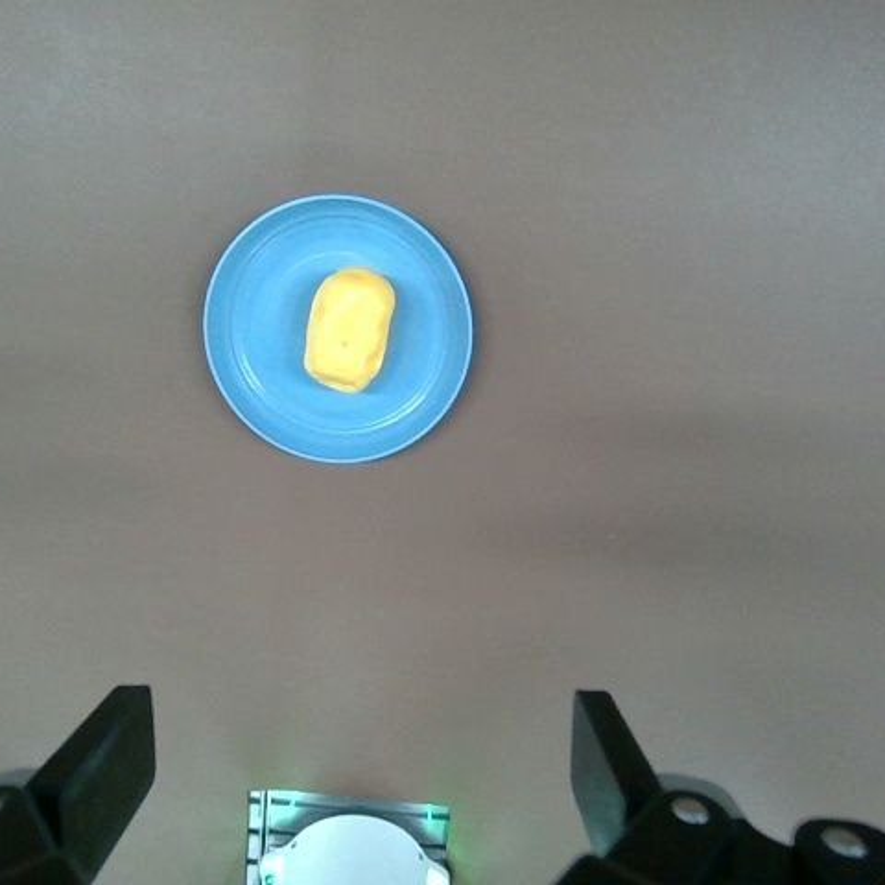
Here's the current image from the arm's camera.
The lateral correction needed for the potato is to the left.
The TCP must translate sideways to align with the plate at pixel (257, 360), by 10.9 cm left.
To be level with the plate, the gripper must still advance 40.0 cm.
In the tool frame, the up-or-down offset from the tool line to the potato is 10.0 cm up.
